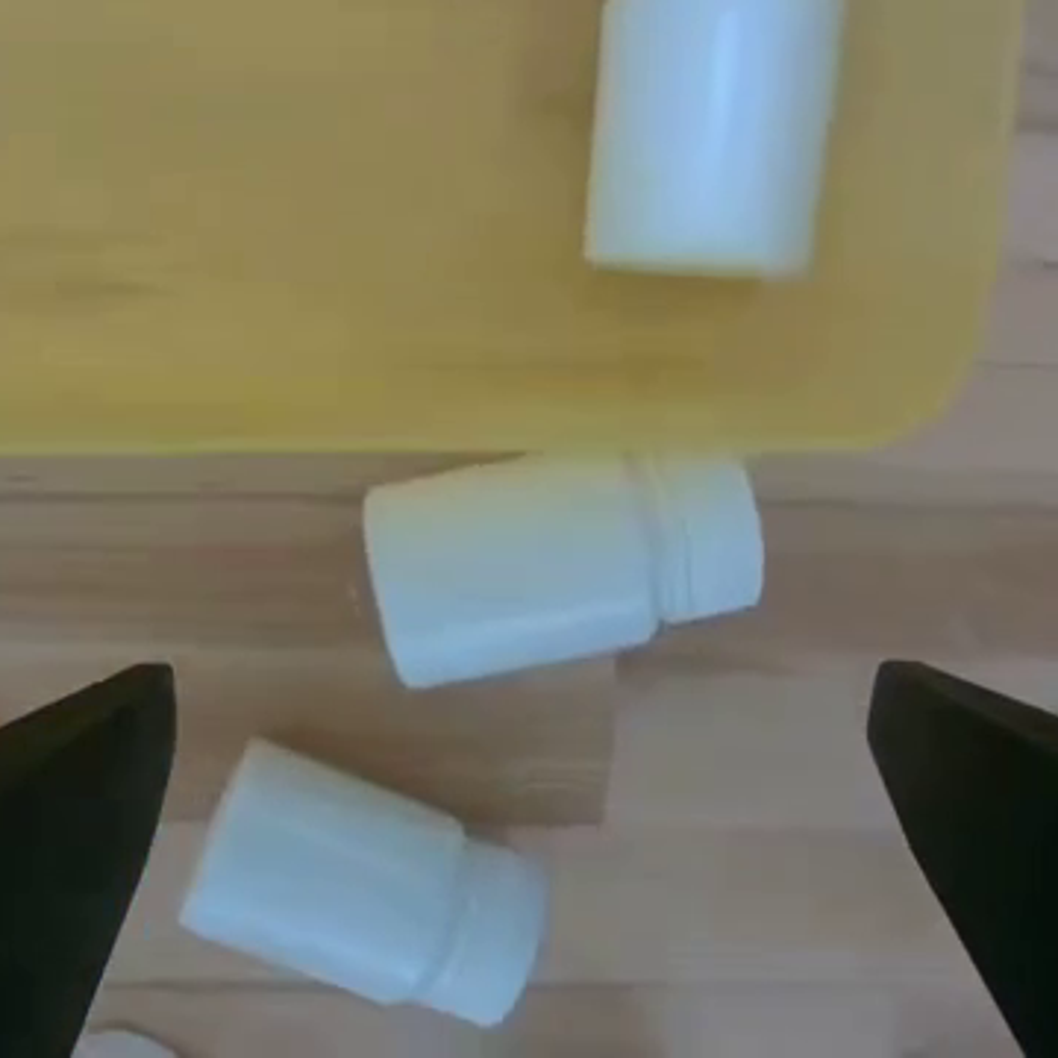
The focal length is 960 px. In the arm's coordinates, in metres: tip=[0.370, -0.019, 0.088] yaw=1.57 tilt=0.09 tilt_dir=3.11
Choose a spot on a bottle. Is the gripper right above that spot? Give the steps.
Bottle: pixel (539, 553)
Spot straight below the gripper: (496, 544)
Offset right in the image ~ 0.007 m
Offset up in the image ~ -0.001 m
Image right, in the arm's axes = (cos(yaw), sin(yaw)) = (cos(1.57), sin(1.57)) = (0.001, 1.000)
Image up, in the arm's axes = (-sin(yaw), cos(yaw)) = (-1.000, 0.001)
Move = offset right * image right + offset up * image up = 0.007 * (0.001, 1.000) + (-0.001) * (-1.000, 0.001) = (0.001, 0.007) m
Target = tip + move = (0.370, -0.019) + (0.001, 0.007) = (0.371, -0.012) m
Distance to move = sqrt(0.001**2 + 0.007**2) = 0.007 m
Lined up (within 0.02 m)? 0.007 < 0.02, so yes
